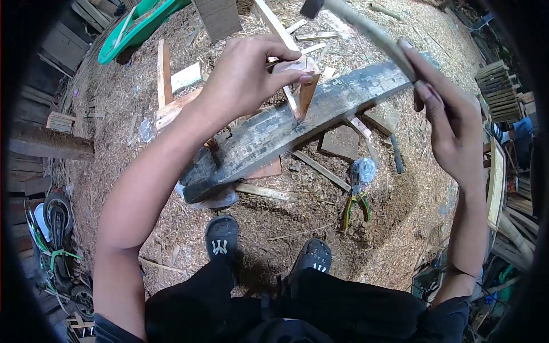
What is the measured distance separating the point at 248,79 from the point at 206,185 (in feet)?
1.170

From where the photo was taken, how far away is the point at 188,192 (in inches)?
17.89

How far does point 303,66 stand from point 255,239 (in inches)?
20.02

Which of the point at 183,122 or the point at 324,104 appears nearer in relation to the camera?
the point at 183,122

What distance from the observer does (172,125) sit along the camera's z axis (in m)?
0.157

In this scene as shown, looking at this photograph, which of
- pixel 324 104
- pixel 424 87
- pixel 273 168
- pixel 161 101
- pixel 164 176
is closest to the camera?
pixel 424 87

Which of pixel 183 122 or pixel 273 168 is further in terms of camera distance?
pixel 273 168

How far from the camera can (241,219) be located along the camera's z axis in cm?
55.1

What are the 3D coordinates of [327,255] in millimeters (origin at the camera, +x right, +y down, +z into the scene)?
(166, 262, 525)

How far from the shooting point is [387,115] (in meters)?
0.491

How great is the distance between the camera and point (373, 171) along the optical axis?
0.503 metres

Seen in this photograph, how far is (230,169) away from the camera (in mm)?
443

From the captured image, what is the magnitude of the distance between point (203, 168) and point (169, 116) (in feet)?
0.857

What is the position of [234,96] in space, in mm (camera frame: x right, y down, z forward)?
(-41, -77, 153)

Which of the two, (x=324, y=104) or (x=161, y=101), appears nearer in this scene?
(x=161, y=101)

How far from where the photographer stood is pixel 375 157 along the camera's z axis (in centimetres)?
53.1

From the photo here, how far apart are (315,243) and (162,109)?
547 millimetres

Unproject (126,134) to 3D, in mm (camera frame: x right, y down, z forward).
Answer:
(-656, -187, 540)

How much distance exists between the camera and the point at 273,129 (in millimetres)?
444

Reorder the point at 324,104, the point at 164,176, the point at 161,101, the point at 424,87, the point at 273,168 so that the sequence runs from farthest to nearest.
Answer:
the point at 273,168, the point at 324,104, the point at 161,101, the point at 164,176, the point at 424,87

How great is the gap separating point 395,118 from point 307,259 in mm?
578

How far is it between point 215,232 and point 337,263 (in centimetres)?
44.0

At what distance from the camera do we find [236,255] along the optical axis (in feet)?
1.728
